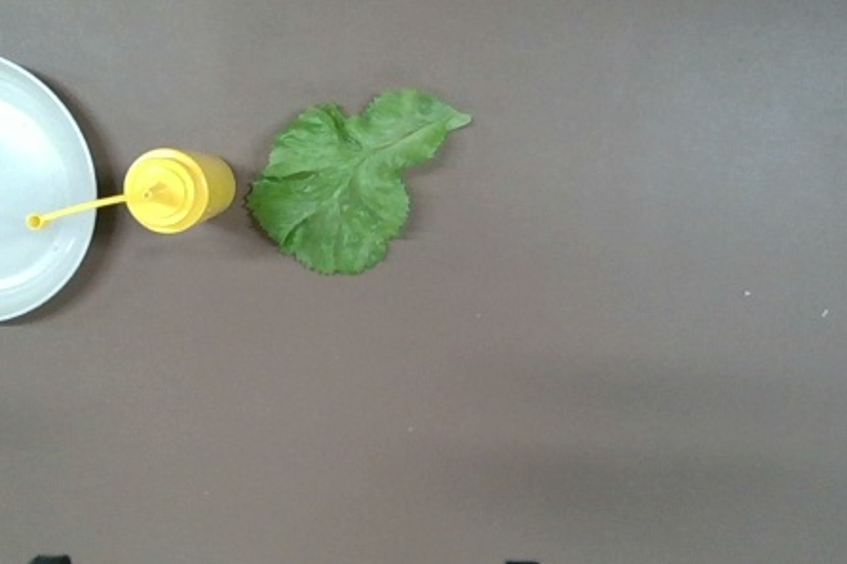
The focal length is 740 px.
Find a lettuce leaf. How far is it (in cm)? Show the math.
Position in the image: (327, 198)
Endpoints: (294, 256), (397, 92)
Size in pixels = sqrt((397 - 294)^2 + (256 - 92)^2) = 194 px
Physical size: about 14.2 cm
Distance from the camera = focal length * physical size / size in pixels = 740 * 14.2 / 194 = 54.2 cm
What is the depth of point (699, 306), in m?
0.57
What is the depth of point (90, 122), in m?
0.55
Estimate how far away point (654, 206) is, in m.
0.56
